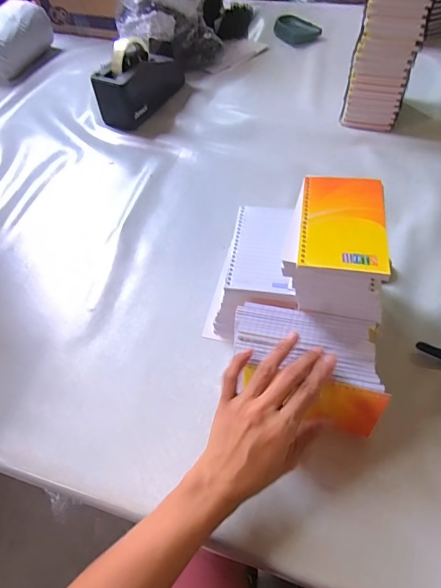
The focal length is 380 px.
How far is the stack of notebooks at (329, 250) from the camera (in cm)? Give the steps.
Edges: (336, 177), (336, 316)
Actual span ~ 14.5 cm
Span in the image = 316 - 177 = 139 px
Distance = focal length * actual span / span in the image = 380 * 14.5 / 139 = 39.6 cm
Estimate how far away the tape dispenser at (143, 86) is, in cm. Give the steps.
Edges: (98, 107), (184, 69)
Actual span ~ 18.3 cm
Span in the image = sqrt((184 - 98)**2 + (107 - 69)**2) = 94 px
Distance = focal length * actual span / span in the image = 380 * 18.3 / 94 = 74.0 cm
